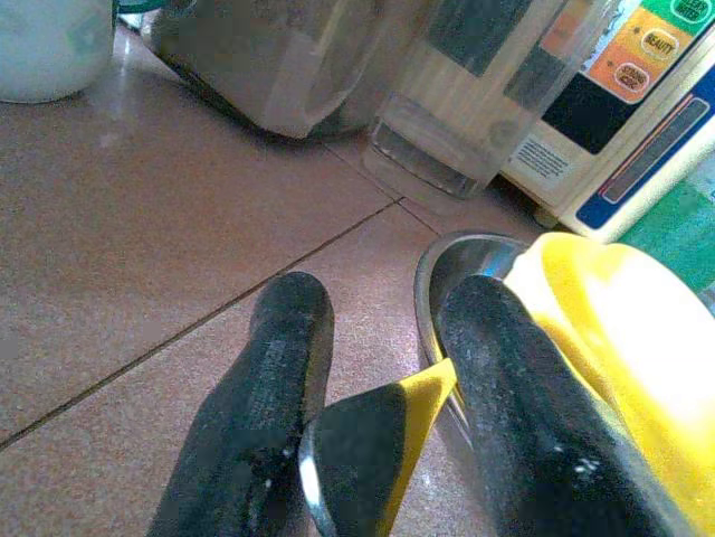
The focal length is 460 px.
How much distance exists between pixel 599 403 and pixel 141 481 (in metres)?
0.099

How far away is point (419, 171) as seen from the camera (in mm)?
270

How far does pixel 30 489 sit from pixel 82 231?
3.29 inches

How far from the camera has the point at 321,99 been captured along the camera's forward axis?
223mm

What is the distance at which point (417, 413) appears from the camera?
0.081 meters

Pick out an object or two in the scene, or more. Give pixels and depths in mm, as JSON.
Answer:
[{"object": "yellow-and-black utensil handle", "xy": [369, 448], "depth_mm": 65}]

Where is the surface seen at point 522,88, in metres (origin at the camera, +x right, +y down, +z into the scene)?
(0.087, -0.097, 0.242)

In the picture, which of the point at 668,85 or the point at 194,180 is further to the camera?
the point at 668,85

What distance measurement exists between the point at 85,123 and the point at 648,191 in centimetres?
30.3

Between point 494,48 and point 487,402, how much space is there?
0.702 feet

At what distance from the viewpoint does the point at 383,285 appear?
20.0 centimetres

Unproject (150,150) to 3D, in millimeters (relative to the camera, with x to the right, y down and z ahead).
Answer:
(-93, -52, 197)

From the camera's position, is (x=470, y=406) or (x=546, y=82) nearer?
(x=470, y=406)

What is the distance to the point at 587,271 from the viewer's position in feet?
0.633

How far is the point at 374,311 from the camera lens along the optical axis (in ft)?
0.606

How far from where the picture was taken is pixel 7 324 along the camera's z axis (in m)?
0.116

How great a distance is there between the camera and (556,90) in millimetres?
244

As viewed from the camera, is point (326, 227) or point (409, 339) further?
point (326, 227)
